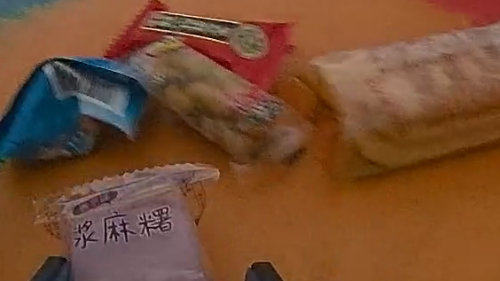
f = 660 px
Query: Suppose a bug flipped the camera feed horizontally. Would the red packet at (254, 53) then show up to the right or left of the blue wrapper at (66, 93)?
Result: left
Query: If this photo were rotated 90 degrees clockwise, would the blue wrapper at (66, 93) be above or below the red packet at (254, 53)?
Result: above
